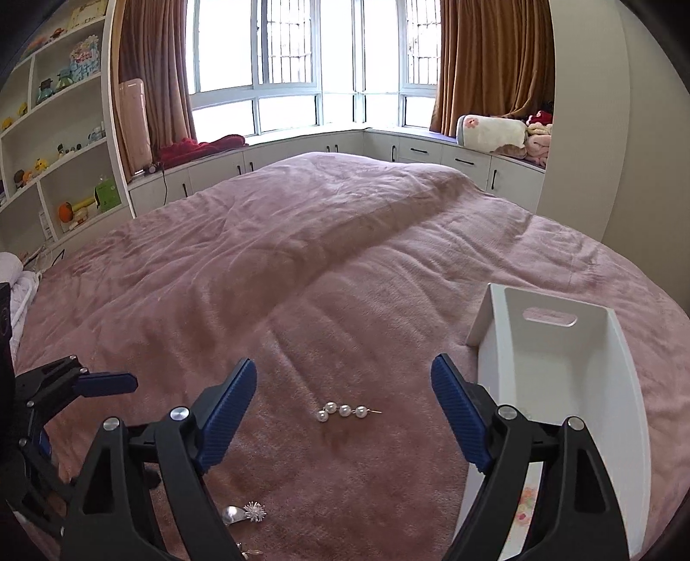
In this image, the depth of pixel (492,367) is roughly 21.1cm.
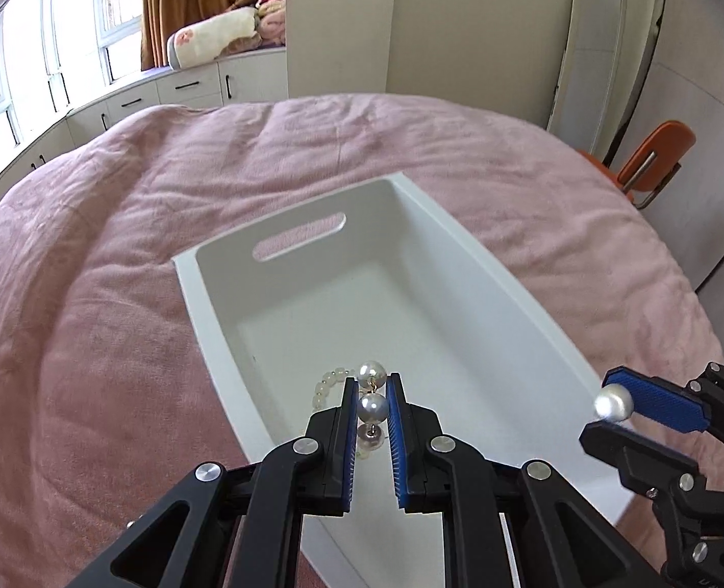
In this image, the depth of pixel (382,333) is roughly 26.6cm.
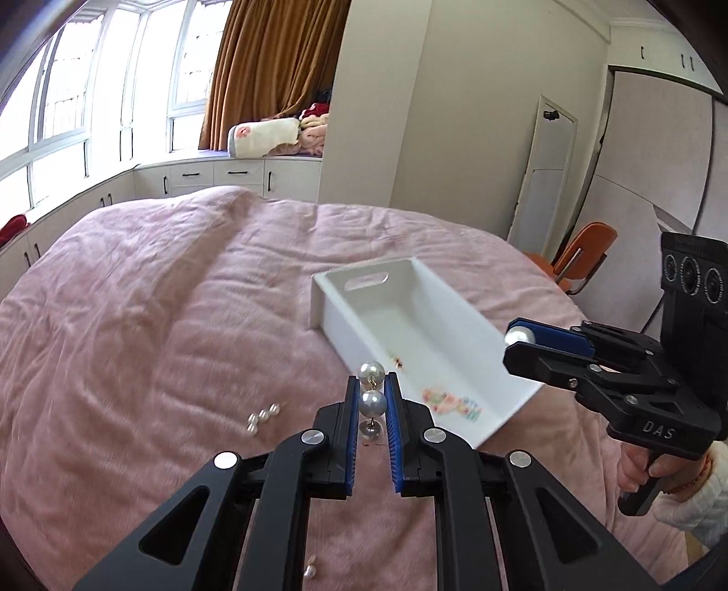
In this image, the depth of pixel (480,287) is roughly 60.1cm.
